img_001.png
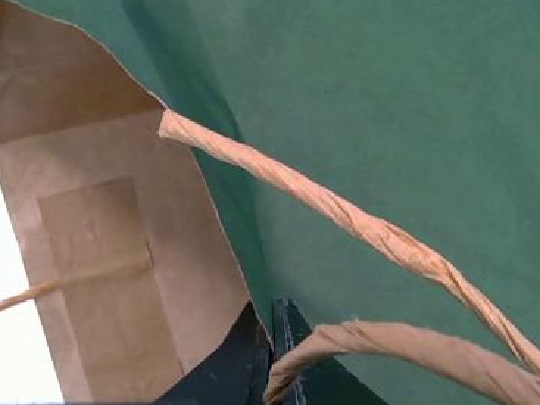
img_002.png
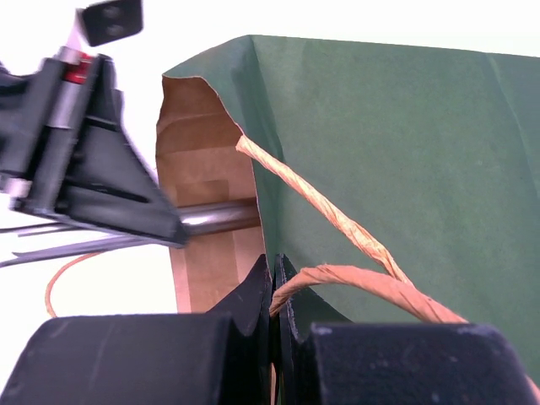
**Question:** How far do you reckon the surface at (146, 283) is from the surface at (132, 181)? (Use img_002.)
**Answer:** 5.9 inches.

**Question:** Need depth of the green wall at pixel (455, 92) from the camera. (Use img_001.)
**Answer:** 10.5 inches.

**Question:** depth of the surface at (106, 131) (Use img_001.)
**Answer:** 8.8 inches.

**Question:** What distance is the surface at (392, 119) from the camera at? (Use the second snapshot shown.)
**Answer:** 10.9 inches.

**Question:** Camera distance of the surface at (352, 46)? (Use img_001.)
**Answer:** 9.9 inches.

